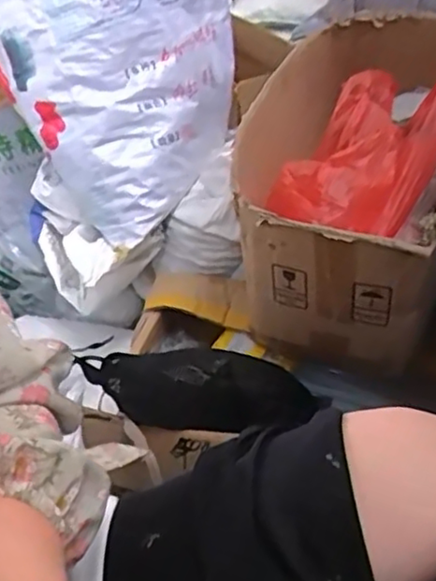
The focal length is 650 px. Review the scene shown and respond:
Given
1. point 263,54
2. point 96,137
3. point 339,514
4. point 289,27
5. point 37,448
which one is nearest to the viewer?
point 37,448

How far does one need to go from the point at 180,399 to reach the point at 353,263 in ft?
1.08

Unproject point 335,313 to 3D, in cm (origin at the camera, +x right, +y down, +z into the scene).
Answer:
(13.3, 2.7, 73.1)

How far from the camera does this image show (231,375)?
2.661ft

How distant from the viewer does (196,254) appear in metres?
0.98

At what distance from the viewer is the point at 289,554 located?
310 mm

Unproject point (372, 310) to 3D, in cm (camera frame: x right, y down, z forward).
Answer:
(16.9, 2.2, 70.3)

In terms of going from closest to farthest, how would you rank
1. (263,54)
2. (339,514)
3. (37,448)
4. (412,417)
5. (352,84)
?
(37,448) < (339,514) < (412,417) < (352,84) < (263,54)

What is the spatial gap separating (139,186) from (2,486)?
27.89 inches

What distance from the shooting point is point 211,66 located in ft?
3.32

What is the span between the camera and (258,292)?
30.89 inches

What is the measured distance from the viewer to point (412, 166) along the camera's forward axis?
76.7cm

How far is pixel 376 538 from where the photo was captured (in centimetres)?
30.1

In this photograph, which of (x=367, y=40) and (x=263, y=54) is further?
(x=263, y=54)

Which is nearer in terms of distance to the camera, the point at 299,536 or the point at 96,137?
the point at 299,536

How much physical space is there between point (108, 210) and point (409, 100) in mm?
475

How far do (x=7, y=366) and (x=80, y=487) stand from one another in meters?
0.06

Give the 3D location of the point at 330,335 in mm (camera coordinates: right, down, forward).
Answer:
(134, 54, 762)

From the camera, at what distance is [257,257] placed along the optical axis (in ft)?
2.41

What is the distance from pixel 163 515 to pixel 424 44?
0.79 m

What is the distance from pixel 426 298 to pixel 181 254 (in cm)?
42.0

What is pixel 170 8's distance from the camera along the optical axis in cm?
95.2

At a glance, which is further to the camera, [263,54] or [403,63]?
[263,54]
